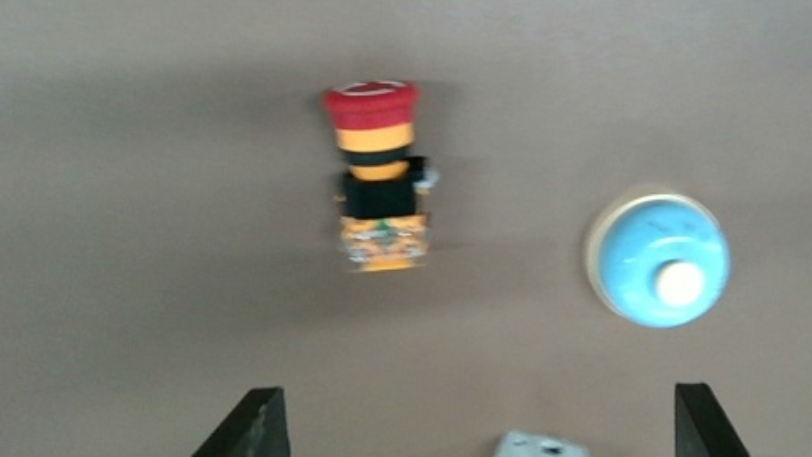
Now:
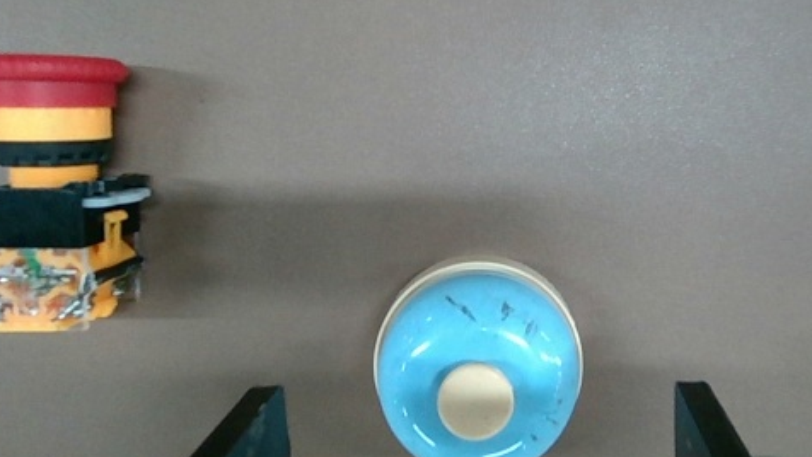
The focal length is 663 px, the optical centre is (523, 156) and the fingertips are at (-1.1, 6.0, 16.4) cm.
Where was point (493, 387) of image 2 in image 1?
[690, 273]
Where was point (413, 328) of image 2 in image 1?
[628, 245]
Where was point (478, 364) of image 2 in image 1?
[676, 261]
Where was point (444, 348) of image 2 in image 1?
[652, 255]
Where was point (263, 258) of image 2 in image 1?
[511, 202]
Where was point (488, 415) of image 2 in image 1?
[687, 289]
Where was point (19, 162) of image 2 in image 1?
[367, 163]
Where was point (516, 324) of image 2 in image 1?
[693, 234]
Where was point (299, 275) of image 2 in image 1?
[534, 211]
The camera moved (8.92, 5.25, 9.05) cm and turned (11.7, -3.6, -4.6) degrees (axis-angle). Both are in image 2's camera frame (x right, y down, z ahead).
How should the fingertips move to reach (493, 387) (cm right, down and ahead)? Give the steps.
In image 1: (690, 273)
Lens distortion: small
Without the rotation = (690, 273) rotated by (-11.7, 3.6, 4.6) degrees = (731, 440)
Parallax in x = 731 − 493 = 238 px
Pixels from centre = 731 − 523 = 208 px
Depth = (focal length × move right − pixels from centre × move ahead) / parallax = (663 × 8.92 − 208 × 9.05) / 238 = (5913.96 − 1882.4) / 238 = 4031.56 / 238 = 16.9 cm
Right of the camera = (x − centre x) × depth / focal length = (493 − 523) × 16.9 / 663 = -0.8 cm
Down from the camera = (y − centre y) × depth / focal length = (387 − 156) × 16.9 / 663 = 5.9 cm
Offset = (right, down, depth) − fingertips = (-0.8, 5.9, 16.9) − (-1.1, 6.0, 16.4) = (0.3, -0.1, 0.5) cm
If I closed now, would that point be between the fingertips? maybe
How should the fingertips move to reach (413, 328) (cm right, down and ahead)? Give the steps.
In image 1: (628, 245)
Lens distortion: small
Without the rotation = (628, 245) rotated by (-11.7, 3.6, 4.6) degrees = (664, 401)
Parallax in x = 664 − 413 = 251 px
Pixels from centre = 664 − 523 = 141 px
Depth = (focal length × move right − pixels from centre × move ahead) / parallax = (663 × 8.92 − 141 × 9.05) / 251 = (5913.96 − 1276.05) / 251 = 4637.91 / 251 = 18.5 cm
Right of the camera = (x − centre x) × depth / focal length = (413 − 523) × 18.5 / 663 = -3.1 cm
Down from the camera = (y − centre y) × depth / focal length = (328 − 156) × 18.5 / 663 = 4.8 cm
Offset = (right, down, depth) − fingertips = (-3.1, 4.8, 18.5) − (-1.1, 6.0, 16.4) = (-2.0, -1.2, 2.1) cm
If I closed now, would that point be between the fingertips? no
